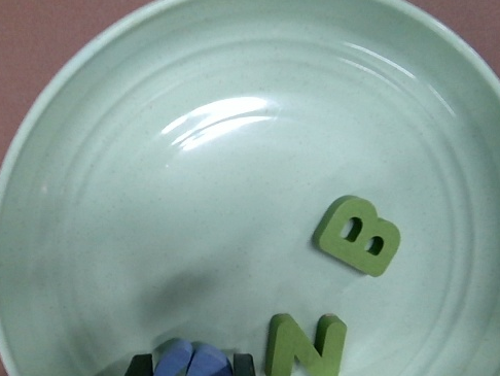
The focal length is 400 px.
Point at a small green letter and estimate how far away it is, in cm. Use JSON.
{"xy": [350, 233], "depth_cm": 15.8}
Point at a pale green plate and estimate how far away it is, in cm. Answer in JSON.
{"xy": [176, 167], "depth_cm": 15.0}
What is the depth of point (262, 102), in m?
0.147
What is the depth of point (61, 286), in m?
0.151
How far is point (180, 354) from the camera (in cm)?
14.7
